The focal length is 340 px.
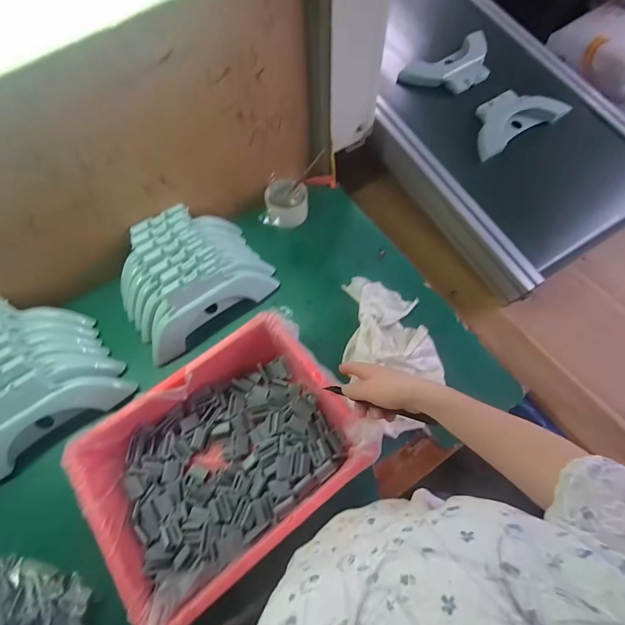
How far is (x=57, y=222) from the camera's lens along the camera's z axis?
500 millimetres

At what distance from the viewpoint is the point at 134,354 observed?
0.62 meters

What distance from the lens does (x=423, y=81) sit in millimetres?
766

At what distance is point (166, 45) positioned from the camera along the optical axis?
16.08 inches

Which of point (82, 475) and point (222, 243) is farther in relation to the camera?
point (222, 243)

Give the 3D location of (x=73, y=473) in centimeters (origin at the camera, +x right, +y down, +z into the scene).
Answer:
(-31.5, 21.2, 45.0)

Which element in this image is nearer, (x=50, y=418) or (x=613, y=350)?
(x=50, y=418)

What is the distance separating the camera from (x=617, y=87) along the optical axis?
4.385 ft

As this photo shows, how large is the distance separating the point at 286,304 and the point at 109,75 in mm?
471

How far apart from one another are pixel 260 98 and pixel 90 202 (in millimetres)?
299

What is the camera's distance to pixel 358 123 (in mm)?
708

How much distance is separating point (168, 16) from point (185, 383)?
1.491 feet

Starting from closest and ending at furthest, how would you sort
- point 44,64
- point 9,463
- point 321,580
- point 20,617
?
point 321,580, point 44,64, point 20,617, point 9,463

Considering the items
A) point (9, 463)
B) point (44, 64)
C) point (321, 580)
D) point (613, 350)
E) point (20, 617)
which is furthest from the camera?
point (613, 350)

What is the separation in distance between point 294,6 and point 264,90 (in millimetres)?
108

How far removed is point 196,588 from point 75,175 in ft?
1.80

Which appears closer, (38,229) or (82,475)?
(82,475)

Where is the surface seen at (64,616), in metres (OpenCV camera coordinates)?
(-0.319, 0.391, 0.440)

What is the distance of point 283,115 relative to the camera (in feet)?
1.88

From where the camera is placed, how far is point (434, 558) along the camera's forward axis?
0.807 ft

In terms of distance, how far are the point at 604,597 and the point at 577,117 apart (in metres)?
1.04

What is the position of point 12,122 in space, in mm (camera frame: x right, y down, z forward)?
(-324, -205, 369)

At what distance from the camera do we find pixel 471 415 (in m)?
0.39
